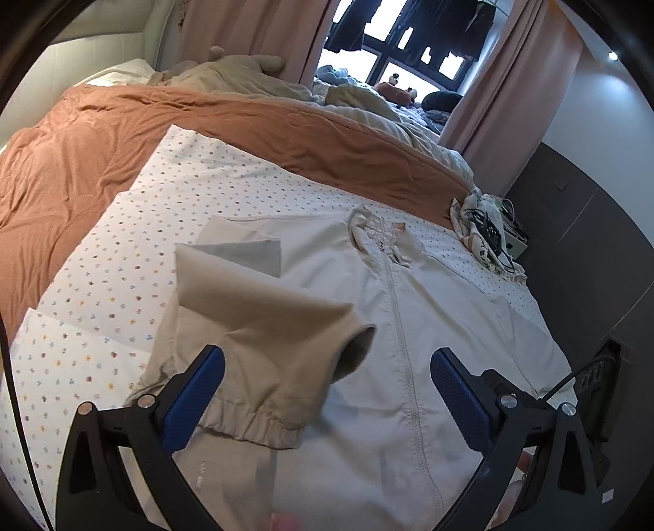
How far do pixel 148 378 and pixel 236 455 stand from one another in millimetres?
109

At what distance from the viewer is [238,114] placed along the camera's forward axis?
49.2 cm

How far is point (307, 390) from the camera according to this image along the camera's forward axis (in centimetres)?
18.2

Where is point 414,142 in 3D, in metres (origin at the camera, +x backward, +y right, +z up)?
(-0.690, 0.293, 0.440)

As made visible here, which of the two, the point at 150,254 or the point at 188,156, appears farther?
the point at 188,156

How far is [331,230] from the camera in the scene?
43.6cm

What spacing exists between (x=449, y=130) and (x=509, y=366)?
4.406 feet

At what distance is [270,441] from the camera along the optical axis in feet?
0.627

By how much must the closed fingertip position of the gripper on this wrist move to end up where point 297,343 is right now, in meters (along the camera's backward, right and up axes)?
(-0.059, -0.020, -0.016)

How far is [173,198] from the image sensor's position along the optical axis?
0.378 meters

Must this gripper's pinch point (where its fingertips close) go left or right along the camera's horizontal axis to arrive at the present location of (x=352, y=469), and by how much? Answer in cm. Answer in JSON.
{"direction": "right", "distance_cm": 2.8}

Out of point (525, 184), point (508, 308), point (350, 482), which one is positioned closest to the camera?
point (350, 482)

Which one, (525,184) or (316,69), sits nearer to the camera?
(316,69)

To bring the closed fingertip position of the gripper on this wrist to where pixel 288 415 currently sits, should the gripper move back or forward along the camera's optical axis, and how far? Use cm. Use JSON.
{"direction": "forward", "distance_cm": 6.3}

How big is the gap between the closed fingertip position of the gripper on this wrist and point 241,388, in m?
0.120

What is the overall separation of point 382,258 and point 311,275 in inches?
6.39

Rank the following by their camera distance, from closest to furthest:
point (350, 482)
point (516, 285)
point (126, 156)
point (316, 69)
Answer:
point (350, 482) < point (126, 156) < point (516, 285) < point (316, 69)

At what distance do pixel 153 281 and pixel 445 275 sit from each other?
537 millimetres

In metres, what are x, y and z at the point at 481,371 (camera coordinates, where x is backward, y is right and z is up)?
(-0.343, 0.267, -0.160)

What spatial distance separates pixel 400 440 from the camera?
0.232m

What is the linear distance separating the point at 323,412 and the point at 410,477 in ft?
0.428

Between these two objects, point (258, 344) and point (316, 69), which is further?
point (316, 69)

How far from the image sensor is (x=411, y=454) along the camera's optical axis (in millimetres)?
223

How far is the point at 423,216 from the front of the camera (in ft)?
2.218

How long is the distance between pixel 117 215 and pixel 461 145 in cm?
160.2

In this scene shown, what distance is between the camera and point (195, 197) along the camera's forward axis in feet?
1.309

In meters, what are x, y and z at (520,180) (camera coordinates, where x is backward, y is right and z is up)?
(-1.316, 1.439, 0.713)
